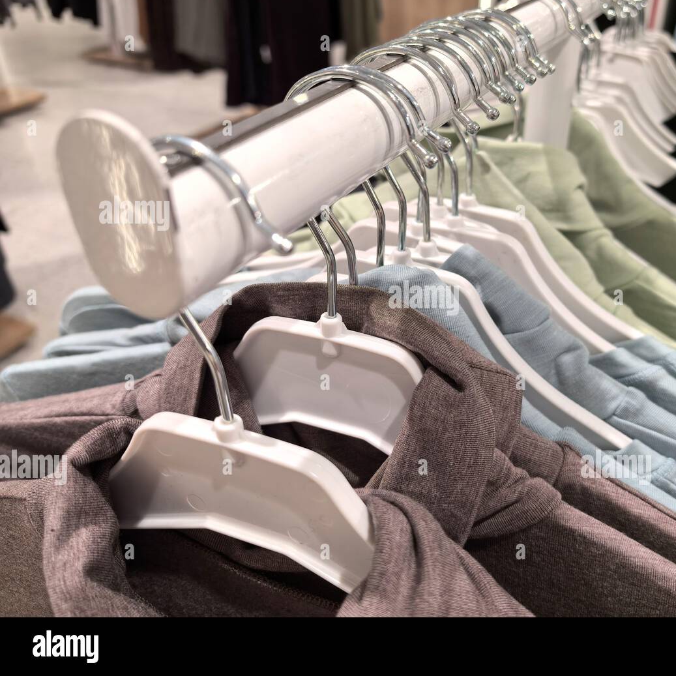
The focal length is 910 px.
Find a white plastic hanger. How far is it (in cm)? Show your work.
Position in the image: (242, 469)
Opposite edges: (157, 144), (343, 588)
Size in the image = sqrt((343 - 157)^2 + (588 - 144)^2) = 481 px
True size ≈ 21.0 cm
Depth = focal length * true size / size in the image = 910 * 21.0 / 481 = 39.7 cm
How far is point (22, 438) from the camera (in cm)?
46.1
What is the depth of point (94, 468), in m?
0.416
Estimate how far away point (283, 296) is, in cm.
43.1
